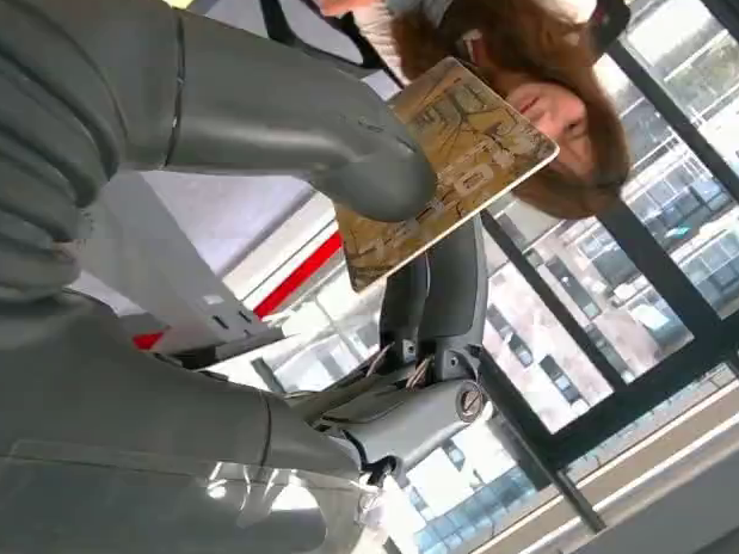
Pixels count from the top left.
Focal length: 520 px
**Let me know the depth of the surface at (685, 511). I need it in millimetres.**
About 2611mm.

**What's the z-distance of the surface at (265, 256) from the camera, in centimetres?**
About 378.9cm from the camera.

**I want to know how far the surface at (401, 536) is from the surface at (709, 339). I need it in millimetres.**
Somewhere around 2547mm.

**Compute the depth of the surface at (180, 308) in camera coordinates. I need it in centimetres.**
About 126.7cm from the camera.

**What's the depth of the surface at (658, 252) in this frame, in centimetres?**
308.3cm from the camera.

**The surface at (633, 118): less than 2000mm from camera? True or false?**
False

